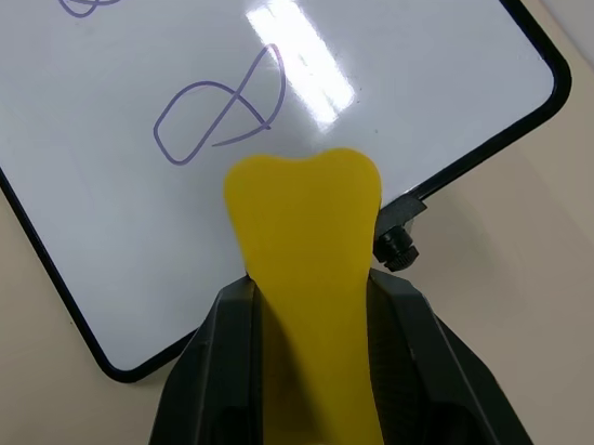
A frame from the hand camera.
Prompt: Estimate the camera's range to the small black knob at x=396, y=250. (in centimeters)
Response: Roughly 14.8 cm.

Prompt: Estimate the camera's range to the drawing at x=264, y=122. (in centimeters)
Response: Roughly 16.0 cm.

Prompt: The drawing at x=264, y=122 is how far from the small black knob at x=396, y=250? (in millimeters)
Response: Roughly 67 mm.

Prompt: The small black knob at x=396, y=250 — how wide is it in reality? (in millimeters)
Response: Roughly 13 mm.

